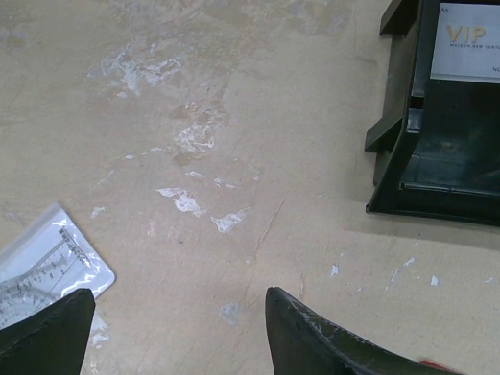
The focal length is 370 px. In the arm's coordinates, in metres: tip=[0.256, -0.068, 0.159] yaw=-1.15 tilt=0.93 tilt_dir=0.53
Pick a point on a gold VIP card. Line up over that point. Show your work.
Gold VIP card: at (467, 45)
Where the gripper would land: (211, 282)
Offset right in the image: about 0.188 m
Offset up in the image: about 0.173 m
Image right, in the arm's axes = (cos(yaw), sin(yaw)) = (cos(-1.15), sin(-1.15)) = (0.408, -0.913)
Image up, in the arm's axes = (-sin(yaw), cos(yaw)) = (0.913, 0.408)
Move = offset right * image right + offset up * image up = 0.188 * (0.408, -0.913) + 0.173 * (0.913, 0.408) = (0.235, -0.101) m
New position = tip + move = (0.256, -0.068) + (0.235, -0.101) = (0.491, -0.169) m
Length of the move = sqrt(0.235^2 + (-0.101)^2) = 0.256 m
Lined up to begin with (within 0.02 m)? 0.256 >= 0.02, so no
